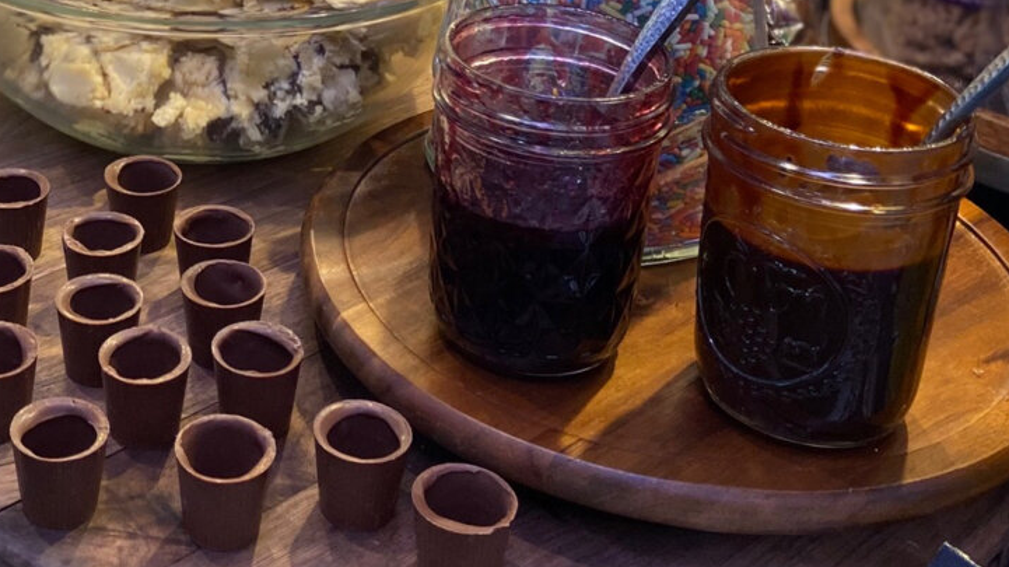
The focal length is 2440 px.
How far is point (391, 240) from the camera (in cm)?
102.9
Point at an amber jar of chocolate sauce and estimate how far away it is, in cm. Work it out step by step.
Position in the image: (820, 240)
Edges: (803, 441), (843, 52)
Span in pixels = sqrt((843 - 803)^2 + (441 - 52)^2) = 391 px
Physical span: about 14.4 cm
Depth = focal length * physical span / span in pixels = 2440 * 14.4 / 391 = 89.9 cm
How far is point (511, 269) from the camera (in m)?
0.930
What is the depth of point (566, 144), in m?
0.912
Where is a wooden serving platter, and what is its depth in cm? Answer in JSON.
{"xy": [655, 378], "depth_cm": 95.0}
